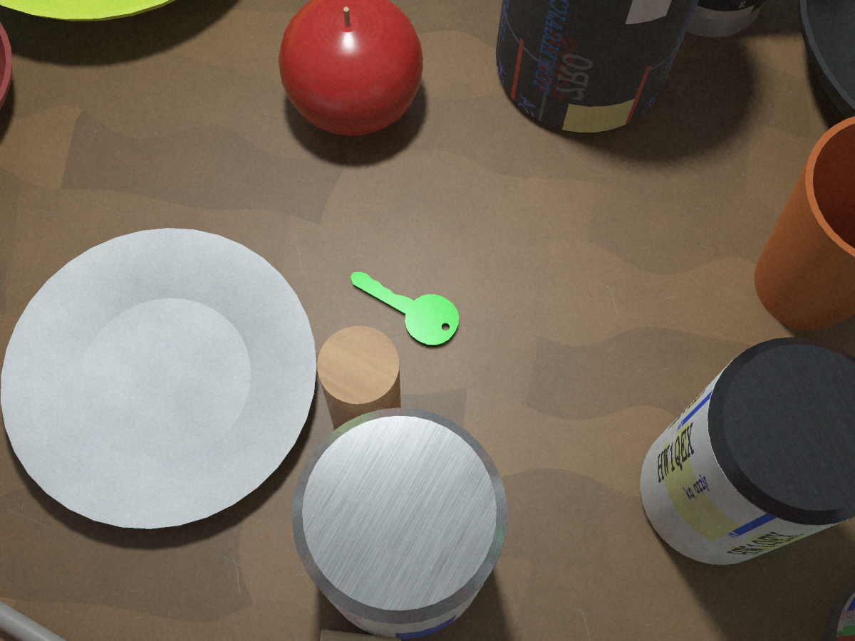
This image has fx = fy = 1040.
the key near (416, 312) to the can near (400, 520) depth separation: 13.9 centimeters.
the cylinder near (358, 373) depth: 39.1 centimeters.
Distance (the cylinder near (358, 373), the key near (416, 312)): 10.4 centimeters.
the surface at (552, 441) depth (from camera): 47.4 centimeters.
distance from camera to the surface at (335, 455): 35.9 centimeters.
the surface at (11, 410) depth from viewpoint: 46.0 centimeters.
